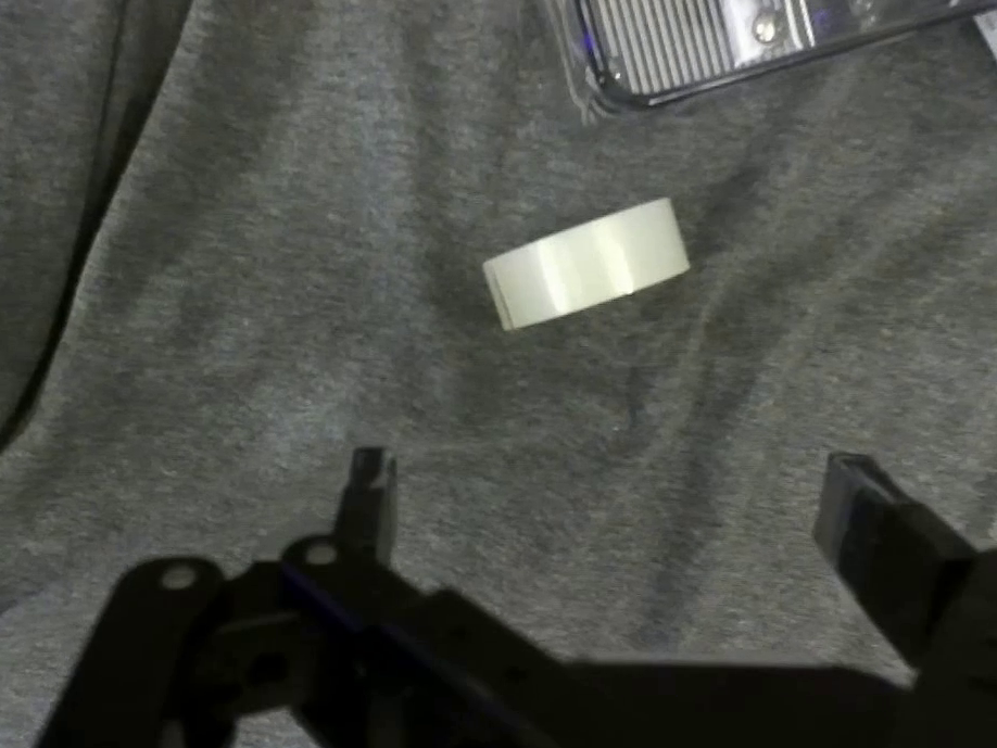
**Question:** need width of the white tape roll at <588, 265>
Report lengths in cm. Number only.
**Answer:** 2

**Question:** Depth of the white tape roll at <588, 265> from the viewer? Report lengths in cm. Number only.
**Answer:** 21

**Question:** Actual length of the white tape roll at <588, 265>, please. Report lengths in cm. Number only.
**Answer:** 6

